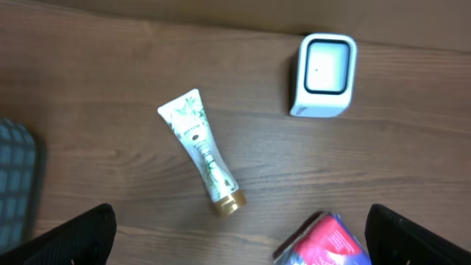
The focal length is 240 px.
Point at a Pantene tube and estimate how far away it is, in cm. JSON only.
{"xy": [182, 112], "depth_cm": 39.9}
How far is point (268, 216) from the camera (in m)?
0.407
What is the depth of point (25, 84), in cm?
42.5
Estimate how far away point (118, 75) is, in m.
0.437
